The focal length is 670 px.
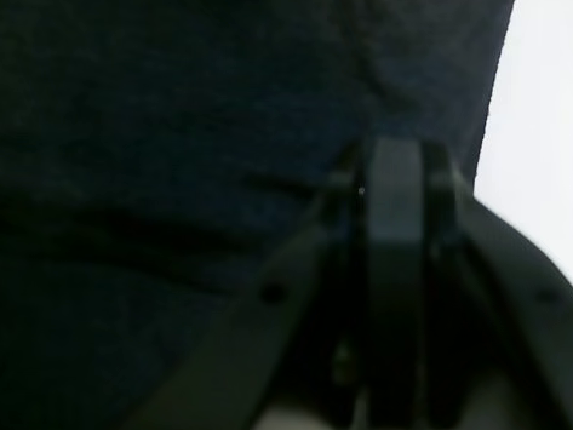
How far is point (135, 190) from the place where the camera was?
0.652ft

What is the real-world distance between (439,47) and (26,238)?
13.0 cm

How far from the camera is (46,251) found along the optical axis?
0.205 metres

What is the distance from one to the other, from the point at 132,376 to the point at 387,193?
0.136m

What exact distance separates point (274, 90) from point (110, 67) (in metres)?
0.046

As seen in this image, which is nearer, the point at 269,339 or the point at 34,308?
the point at 269,339

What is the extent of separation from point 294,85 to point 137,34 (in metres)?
0.045

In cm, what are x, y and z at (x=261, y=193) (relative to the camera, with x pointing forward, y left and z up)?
(19.6, 0.6, 0.6)

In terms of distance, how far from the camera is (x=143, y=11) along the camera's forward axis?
0.198 meters

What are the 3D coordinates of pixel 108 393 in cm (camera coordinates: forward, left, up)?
(20.7, 5.1, -5.3)

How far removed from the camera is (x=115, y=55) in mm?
200

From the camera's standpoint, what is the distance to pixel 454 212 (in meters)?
0.094

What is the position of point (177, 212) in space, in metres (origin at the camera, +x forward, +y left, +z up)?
(0.198, 0.030, 0.000)

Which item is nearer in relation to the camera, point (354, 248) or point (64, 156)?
point (354, 248)

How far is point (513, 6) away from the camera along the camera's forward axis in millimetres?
187

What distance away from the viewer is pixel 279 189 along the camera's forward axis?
0.641 feet

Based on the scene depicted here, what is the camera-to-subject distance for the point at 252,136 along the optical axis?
0.644ft

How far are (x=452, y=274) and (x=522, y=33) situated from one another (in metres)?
0.125

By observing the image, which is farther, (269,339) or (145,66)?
(145,66)

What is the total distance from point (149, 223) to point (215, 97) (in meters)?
0.041

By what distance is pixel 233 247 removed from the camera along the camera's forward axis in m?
0.200
